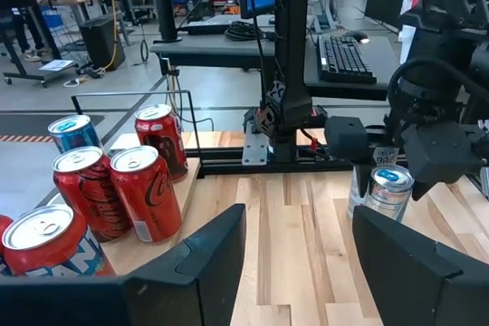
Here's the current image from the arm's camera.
<question>If the image were cropped to keep only x >= width / 2, would the red can at (x=140, y=176) be cut out?</question>
<answer>yes</answer>
<question>To set a cup down right next to the red can at (x=140, y=176), which side of the image should it go on, left or right?</question>
<answer>left</answer>
